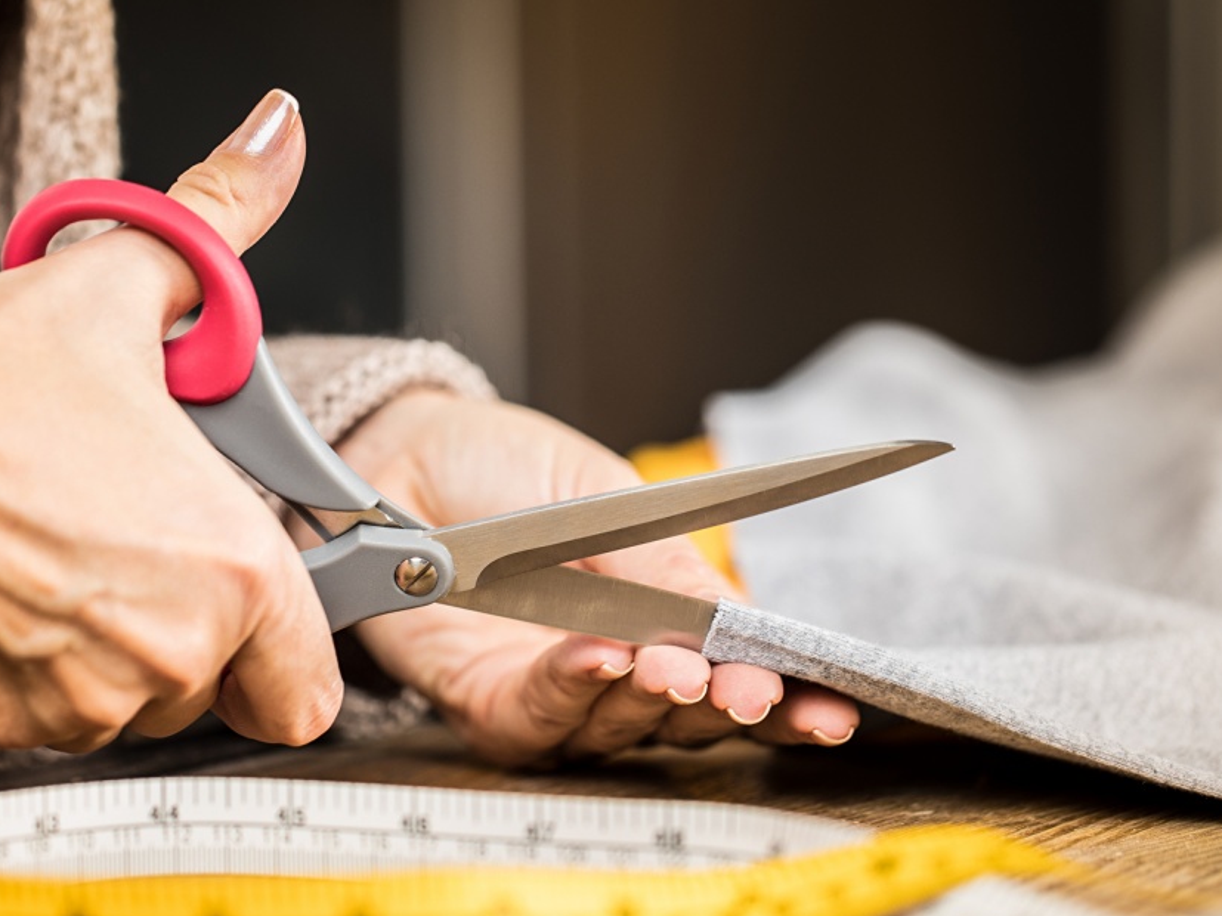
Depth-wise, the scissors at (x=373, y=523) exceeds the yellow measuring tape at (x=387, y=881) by 94 mm.
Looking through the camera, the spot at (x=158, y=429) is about 442 mm away.
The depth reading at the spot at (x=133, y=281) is 457 mm.
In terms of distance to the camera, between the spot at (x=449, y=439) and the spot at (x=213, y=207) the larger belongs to the spot at (x=449, y=439).
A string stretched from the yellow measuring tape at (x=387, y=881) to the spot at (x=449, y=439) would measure 227 mm.
